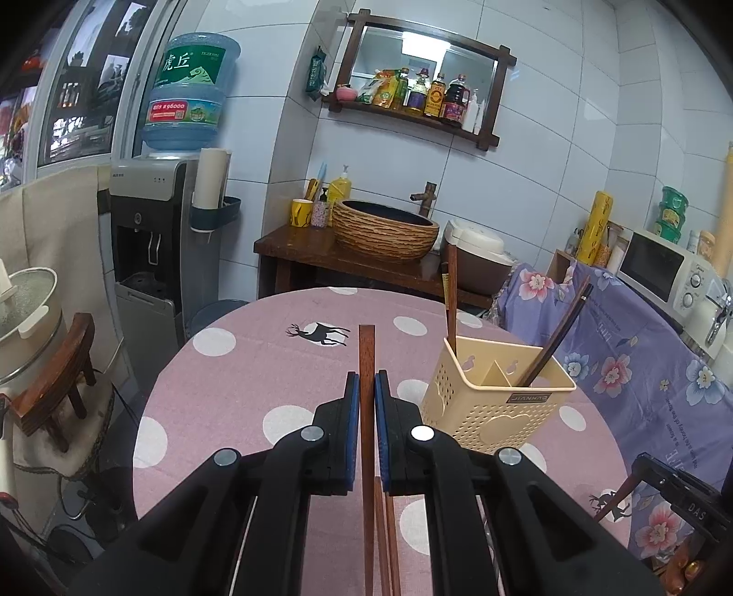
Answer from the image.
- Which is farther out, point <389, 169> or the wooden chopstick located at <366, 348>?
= point <389, 169>
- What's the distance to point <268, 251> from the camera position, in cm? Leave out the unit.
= 83.8
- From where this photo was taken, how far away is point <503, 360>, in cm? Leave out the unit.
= 27.5
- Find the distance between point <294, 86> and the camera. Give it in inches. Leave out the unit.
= 26.8
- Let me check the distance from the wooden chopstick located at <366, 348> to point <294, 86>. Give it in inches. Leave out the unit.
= 37.6
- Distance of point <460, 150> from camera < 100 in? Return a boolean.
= True
